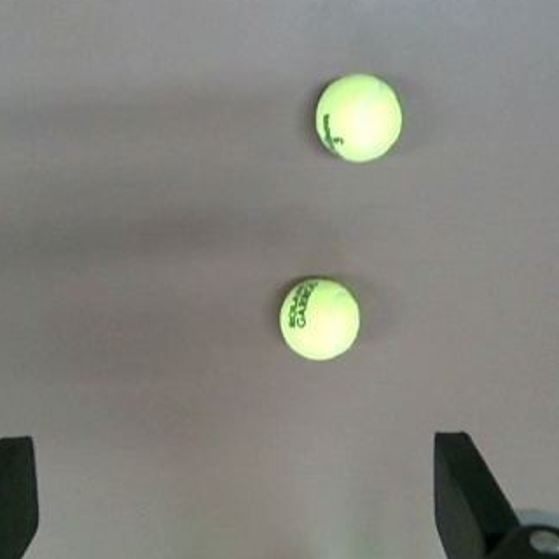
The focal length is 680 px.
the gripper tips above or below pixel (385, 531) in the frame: Above
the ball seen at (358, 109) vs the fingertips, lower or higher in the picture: Higher
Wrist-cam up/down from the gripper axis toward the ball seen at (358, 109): Up
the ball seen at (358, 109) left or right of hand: Right
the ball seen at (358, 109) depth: 508mm
